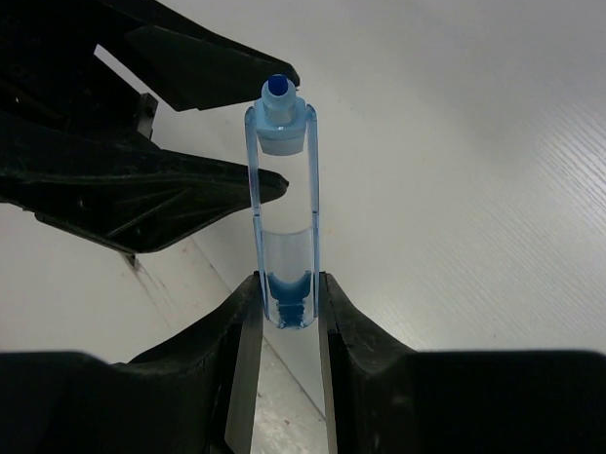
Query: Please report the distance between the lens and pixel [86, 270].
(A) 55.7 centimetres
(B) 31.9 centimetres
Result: A
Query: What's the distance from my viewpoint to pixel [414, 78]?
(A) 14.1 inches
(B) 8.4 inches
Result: A
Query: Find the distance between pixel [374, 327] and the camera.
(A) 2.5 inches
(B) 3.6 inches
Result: B
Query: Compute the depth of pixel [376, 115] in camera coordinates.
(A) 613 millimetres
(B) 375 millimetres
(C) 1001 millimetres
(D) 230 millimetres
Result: B
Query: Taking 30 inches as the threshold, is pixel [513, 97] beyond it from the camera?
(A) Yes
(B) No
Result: B
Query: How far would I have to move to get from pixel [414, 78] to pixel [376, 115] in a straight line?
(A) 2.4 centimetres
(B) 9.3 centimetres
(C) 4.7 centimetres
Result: C
